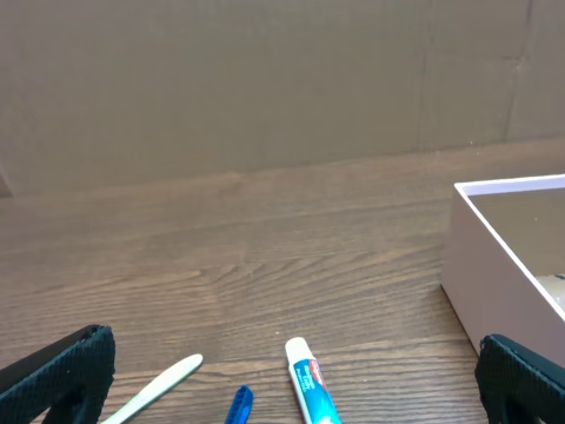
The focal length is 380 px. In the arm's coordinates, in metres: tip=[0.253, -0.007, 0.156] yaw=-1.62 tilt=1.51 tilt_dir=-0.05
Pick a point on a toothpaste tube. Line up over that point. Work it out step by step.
Toothpaste tube: at (314, 401)
Spot straight below the gripper: below the image
Error right in the image ≈ 0.003 m
Error up in the image ≈ 0.083 m
Image right, in the arm's axes = (cos(yaw), sin(yaw)) = (cos(-1.62), sin(-1.62)) = (-0.049, -0.999)
Image up, in the arm's axes = (-sin(yaw), cos(yaw)) = (0.999, -0.049)
Move = error right * image right + error up * image up = 0.003 * (-0.049, -0.999) + 0.083 * (0.999, -0.049) = (0.083, -0.007) m
Goal = tip + move = (0.253, -0.007) + (0.083, -0.007) = (0.336, -0.014) m
Length of the move = sqrt(0.083^2 + (-0.007)^2) = 0.083 m
Lined up before moving (within 0.02 m)? 0.083 >= 0.02, so no
